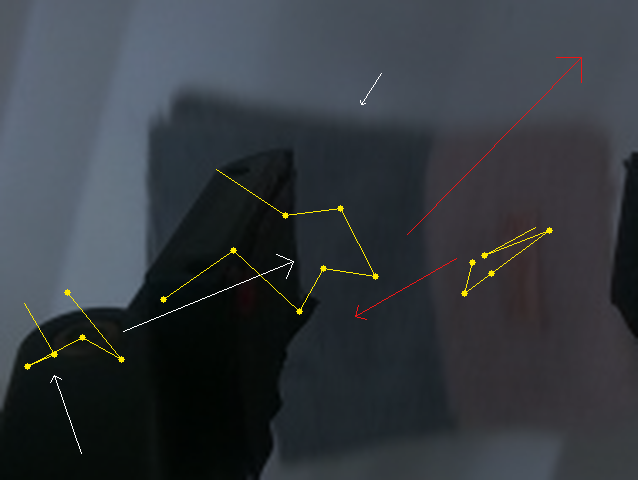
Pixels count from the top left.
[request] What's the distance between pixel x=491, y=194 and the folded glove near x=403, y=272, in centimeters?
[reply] 3.7 centimeters
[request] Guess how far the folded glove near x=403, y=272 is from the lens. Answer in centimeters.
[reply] 23.5 centimeters
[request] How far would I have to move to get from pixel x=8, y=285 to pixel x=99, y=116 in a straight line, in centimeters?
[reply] 7.9 centimeters
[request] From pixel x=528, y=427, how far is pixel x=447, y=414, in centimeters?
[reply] 2.5 centimeters
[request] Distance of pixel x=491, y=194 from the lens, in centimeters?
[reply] 22.9 centimeters
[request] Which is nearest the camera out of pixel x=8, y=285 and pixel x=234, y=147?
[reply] pixel x=234, y=147
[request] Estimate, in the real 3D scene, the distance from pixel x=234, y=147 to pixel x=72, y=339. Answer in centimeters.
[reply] 19.5 centimeters
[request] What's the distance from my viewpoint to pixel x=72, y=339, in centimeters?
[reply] 7.5 centimeters
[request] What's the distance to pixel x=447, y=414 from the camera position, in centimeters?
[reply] 23.5 centimeters
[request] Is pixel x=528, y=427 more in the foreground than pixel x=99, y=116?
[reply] yes
